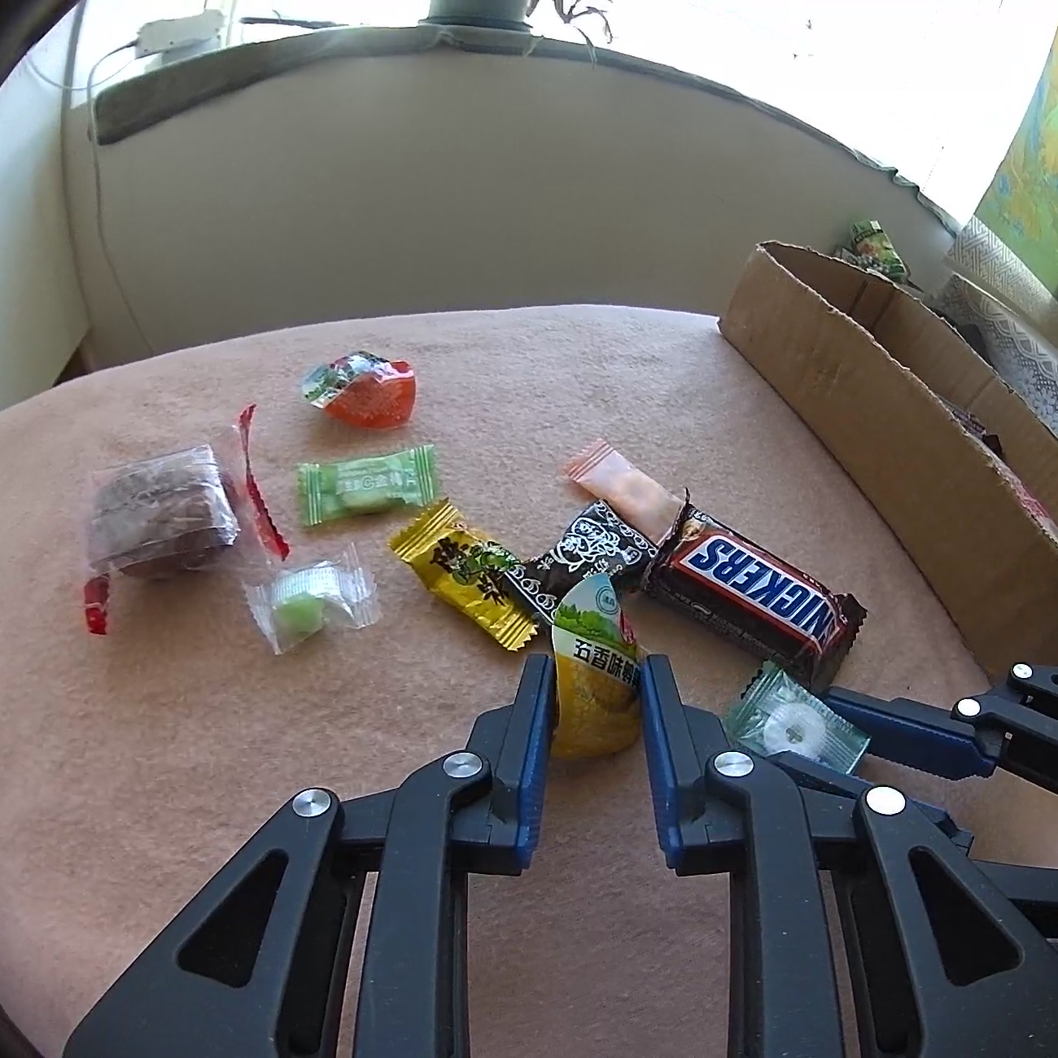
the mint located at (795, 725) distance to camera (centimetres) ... 13
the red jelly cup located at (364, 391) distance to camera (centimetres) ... 16
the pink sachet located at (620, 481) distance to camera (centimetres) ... 18
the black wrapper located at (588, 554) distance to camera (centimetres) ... 15
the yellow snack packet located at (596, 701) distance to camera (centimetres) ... 11
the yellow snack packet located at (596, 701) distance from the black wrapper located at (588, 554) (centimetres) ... 5
